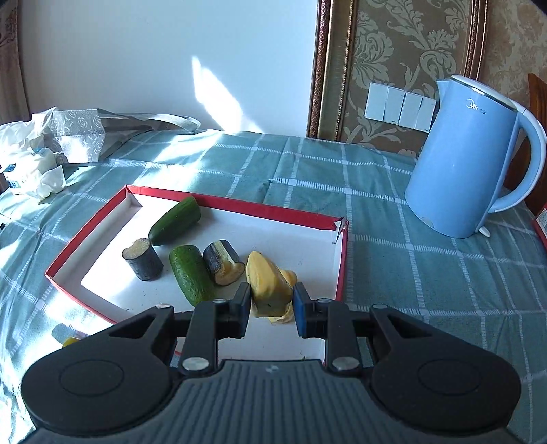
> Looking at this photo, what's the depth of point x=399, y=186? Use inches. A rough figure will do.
16 inches.
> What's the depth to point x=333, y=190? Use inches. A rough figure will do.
16 inches.
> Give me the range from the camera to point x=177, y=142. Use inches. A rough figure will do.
20 inches.
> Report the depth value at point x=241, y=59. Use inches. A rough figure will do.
22 inches.
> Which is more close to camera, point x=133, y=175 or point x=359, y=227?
Point x=359, y=227.
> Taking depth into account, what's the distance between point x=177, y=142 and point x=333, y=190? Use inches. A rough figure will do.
14 inches.
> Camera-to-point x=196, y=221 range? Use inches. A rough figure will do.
12 inches.
